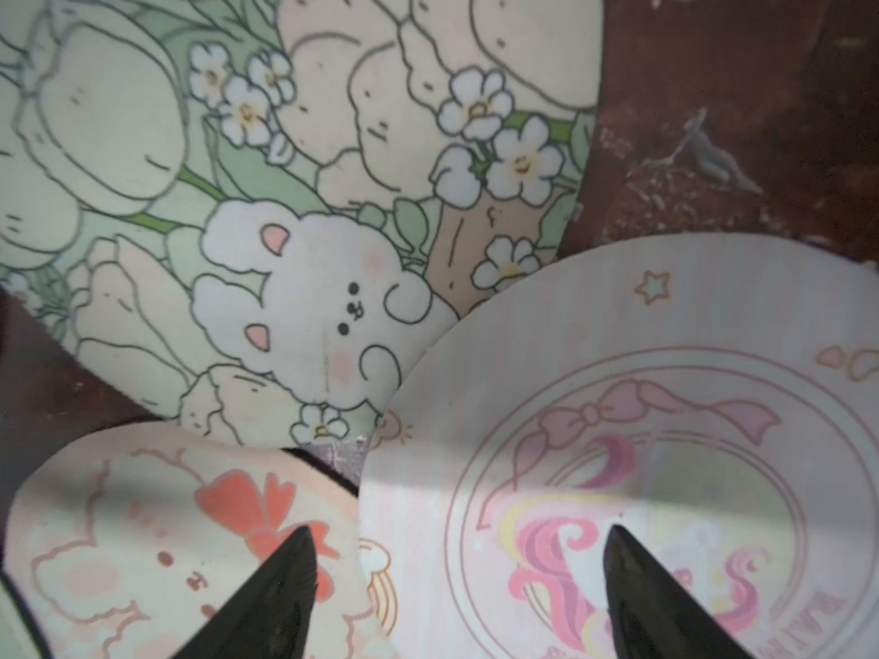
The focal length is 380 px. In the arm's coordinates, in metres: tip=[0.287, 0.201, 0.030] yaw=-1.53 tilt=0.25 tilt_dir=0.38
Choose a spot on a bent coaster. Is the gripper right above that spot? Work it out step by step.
Bent coaster: pixel (710, 390)
Spot straight below the gripper: (464, 489)
Error right in the picture ≈ 0.065 m
Error up in the picture ≈ 0.033 m
Picture right, in the arm's axes = (cos(yaw), sin(yaw)) = (cos(-1.53), sin(-1.53)) = (0.041, -0.999)
Picture up, in the arm's axes = (-sin(yaw), cos(yaw)) = (0.999, 0.041)
Move = error right · picture right + error up · picture up = 0.065 · (0.041, -0.999) + 0.033 · (0.999, 0.041) = (0.036, -0.064) m
Goal = tip + move = (0.287, 0.201) + (0.036, -0.064) = (0.323, 0.137) m
Distance to move = √(0.036² + (-0.064)²) = 0.073 m
Lined up (within 0.02 m)? 0.073 ≥ 0.02, so no
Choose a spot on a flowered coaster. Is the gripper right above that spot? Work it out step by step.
Flowered coaster: pixel (248, 187)
Spot straight below the gripper: (464, 489)
Error right in the picture ≈ -0.059 m
Error up in the picture ≈ 0.082 m
Picture right, in the arm's axes = (cos(yaw), sin(yaw)) = (cos(-1.53), sin(-1.53)) = (0.041, -0.999)
Picture up, in the arm's axes = (-sin(yaw), cos(yaw)) = (0.999, 0.041)
Move = error right · picture right + error up · picture up = -0.059 · (0.041, -0.999) + 0.082 · (0.999, 0.041) = (0.079, 0.062) m
Goal = tip + move = (0.287, 0.201) + (0.079, 0.062) = (0.366, 0.263) m
Distance to move = √(0.079² + 0.062²) = 0.100 m
Lined up (within 0.02 m)? 0.100 ≥ 0.02, so no
